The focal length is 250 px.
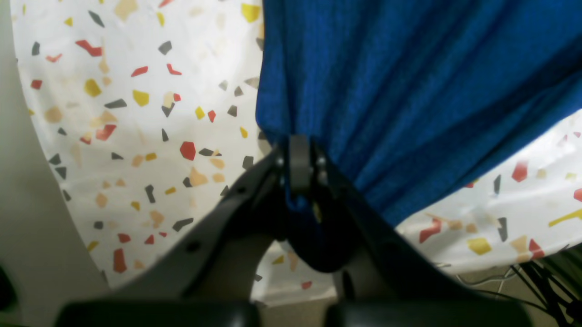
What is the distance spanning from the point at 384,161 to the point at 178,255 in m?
0.12

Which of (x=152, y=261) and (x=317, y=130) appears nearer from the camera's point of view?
(x=317, y=130)

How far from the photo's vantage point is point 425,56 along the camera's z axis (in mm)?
140

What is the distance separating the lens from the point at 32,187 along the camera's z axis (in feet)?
0.70

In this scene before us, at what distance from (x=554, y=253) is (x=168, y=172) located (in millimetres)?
278

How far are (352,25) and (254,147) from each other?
0.332 feet

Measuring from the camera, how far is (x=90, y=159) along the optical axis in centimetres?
19.2

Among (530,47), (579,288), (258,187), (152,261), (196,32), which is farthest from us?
(579,288)

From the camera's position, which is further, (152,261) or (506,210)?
(152,261)

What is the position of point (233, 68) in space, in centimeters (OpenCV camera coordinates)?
(-4.4, -6.8, 17.2)

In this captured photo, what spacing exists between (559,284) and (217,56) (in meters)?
0.45

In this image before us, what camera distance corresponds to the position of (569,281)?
0.27 metres

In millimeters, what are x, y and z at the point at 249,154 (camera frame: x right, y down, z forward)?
(-34, -9, 185)

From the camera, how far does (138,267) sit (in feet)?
0.69

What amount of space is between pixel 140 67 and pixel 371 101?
16.4 centimetres

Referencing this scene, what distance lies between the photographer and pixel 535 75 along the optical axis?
13.8 cm

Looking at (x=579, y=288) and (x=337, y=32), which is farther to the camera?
(x=579, y=288)

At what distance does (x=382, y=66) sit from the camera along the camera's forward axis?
0.468 feet

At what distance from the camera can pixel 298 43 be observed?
0.14 meters

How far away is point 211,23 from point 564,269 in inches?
17.28

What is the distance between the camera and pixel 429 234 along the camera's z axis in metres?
0.18

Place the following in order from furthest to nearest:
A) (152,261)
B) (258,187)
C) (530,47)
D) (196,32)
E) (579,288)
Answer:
(579,288), (152,261), (196,32), (530,47), (258,187)

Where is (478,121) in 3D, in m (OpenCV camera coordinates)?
(0.108, -0.026, 0.145)
